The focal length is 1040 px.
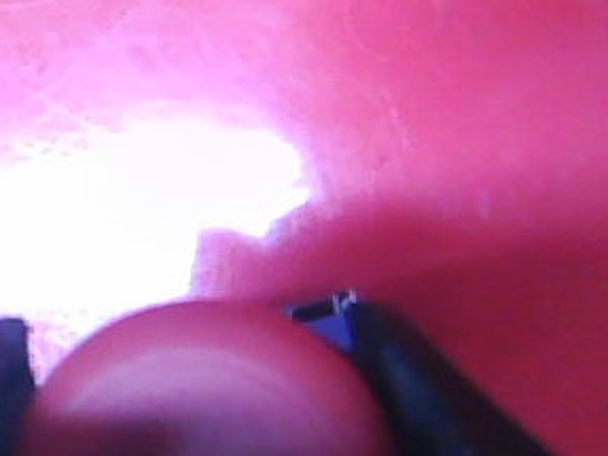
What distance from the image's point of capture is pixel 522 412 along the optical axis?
172 mm

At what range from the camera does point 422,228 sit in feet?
0.568

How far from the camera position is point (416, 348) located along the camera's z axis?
0.348ft

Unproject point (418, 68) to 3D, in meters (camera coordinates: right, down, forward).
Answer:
(0.019, -0.026, 0.172)

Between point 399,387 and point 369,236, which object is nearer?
point 399,387

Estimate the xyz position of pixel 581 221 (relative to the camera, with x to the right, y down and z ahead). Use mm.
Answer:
(43, -1, 171)

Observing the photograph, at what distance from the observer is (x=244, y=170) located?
175 millimetres

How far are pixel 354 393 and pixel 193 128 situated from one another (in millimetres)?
87

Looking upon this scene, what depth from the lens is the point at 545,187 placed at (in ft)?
0.562

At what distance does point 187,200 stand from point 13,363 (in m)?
0.077

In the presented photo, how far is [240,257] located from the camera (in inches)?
6.93

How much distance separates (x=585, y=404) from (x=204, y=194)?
0.222 ft

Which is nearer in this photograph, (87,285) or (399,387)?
(399,387)

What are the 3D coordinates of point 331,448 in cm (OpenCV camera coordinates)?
(0.2, 1.9, 9.4)

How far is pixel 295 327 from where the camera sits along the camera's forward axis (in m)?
0.101

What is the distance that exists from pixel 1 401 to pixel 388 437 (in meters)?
0.035

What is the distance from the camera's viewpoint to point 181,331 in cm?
9.7

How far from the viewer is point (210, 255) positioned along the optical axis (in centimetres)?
17.7

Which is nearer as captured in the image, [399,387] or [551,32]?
[399,387]

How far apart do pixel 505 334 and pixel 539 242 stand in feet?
0.050
